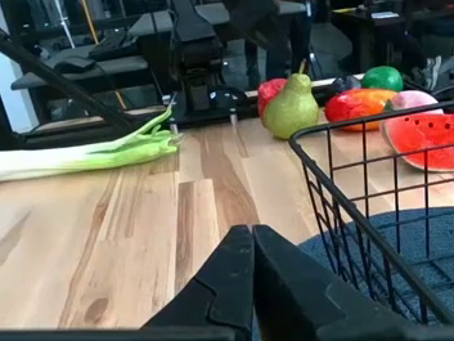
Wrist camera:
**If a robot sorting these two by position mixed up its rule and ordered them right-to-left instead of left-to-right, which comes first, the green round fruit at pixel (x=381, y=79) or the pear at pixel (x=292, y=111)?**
The green round fruit

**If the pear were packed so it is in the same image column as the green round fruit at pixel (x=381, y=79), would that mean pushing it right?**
Yes

